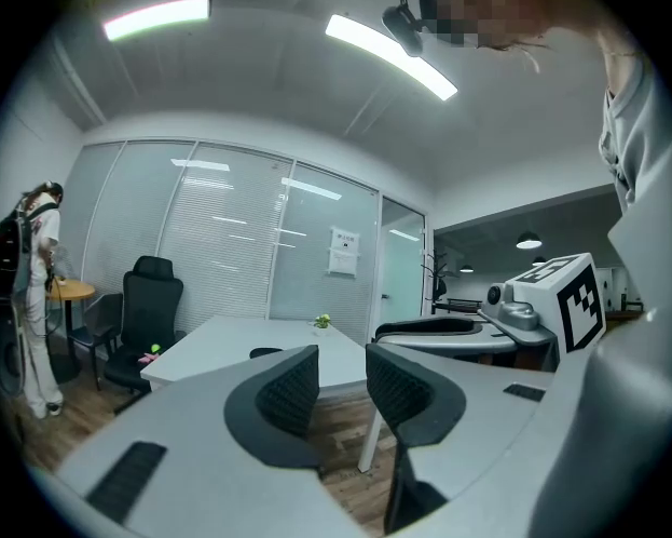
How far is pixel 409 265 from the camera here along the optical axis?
208.5cm

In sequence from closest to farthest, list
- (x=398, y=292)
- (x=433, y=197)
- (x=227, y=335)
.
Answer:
1. (x=227, y=335)
2. (x=398, y=292)
3. (x=433, y=197)

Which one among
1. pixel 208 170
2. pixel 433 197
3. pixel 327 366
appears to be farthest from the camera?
pixel 433 197

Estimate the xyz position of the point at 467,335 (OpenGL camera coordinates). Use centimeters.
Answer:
(10.0, -5.1, -9.9)

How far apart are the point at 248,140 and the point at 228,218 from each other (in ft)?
2.902

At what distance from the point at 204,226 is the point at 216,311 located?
72.6 centimetres

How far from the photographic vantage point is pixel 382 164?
6.442 feet

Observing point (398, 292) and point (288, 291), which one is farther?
point (398, 292)

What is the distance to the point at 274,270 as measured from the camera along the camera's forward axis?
4.562ft

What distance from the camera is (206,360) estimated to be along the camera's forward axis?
0.501m

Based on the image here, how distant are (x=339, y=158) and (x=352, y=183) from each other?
35.0cm

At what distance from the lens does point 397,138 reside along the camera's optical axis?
2071 mm

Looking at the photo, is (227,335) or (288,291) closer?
(227,335)

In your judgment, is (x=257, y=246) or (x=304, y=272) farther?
(x=304, y=272)

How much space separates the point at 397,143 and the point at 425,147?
52.5cm

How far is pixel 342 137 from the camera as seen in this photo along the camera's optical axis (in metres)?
1.743

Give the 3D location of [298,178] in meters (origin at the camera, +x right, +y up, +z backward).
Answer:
(-0.386, 0.916, -1.513)

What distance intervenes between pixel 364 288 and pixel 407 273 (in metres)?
0.739

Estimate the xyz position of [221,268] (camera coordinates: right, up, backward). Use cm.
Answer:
(-95.1, 0.3, -120.3)

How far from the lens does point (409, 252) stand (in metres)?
2.105

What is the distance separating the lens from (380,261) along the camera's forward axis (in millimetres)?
1874

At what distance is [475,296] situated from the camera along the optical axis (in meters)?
2.625

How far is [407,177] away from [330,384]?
8.664 feet
